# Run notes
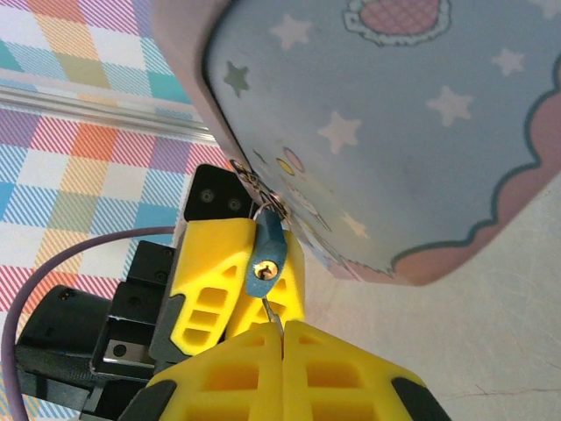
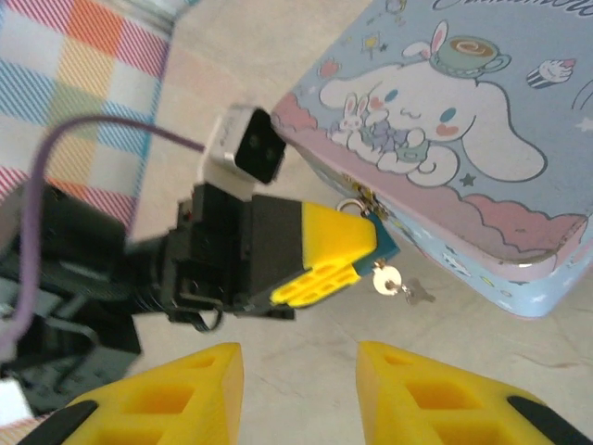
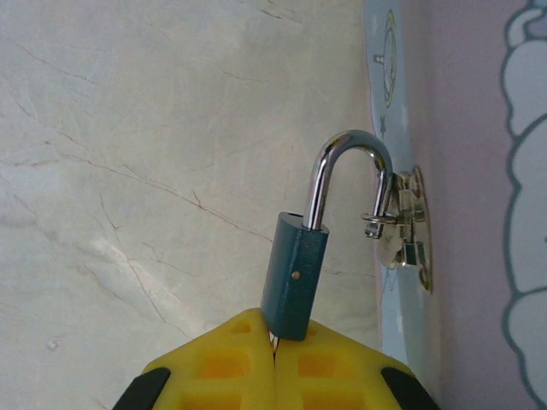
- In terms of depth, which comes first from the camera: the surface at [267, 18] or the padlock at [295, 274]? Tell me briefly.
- The padlock at [295, 274] is nearer.
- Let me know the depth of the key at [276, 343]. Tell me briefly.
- I'd estimate 74 mm.
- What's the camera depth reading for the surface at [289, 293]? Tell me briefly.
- It's 72 mm away.
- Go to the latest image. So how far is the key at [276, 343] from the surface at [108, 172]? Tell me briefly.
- It comes to 108 mm.
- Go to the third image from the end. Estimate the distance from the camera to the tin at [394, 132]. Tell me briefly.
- Maybe 56 mm.
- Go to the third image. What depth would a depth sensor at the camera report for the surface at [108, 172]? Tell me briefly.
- About 143 mm.
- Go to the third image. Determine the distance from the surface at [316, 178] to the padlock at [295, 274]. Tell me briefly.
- Roughly 21 mm in a straight line.
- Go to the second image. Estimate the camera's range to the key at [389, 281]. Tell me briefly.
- Estimated at 177 mm.
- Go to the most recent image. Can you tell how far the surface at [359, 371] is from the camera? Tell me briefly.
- Close to 63 mm.
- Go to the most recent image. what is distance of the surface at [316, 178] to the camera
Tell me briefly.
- Looks like 73 mm.
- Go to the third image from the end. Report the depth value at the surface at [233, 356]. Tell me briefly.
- Depth: 73 mm.
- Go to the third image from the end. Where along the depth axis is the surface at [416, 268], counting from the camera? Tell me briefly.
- I'd say 64 mm.
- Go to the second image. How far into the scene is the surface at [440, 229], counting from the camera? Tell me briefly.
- Somewhere near 142 mm.
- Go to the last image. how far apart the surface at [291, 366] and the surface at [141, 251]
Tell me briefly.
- About 97 mm, straight-line.
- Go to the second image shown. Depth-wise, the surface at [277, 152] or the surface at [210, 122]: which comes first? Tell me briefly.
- Closer: the surface at [277, 152]
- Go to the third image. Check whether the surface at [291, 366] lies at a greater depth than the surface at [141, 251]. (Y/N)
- N
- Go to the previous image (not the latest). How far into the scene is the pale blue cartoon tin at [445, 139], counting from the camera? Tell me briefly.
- Around 154 mm.
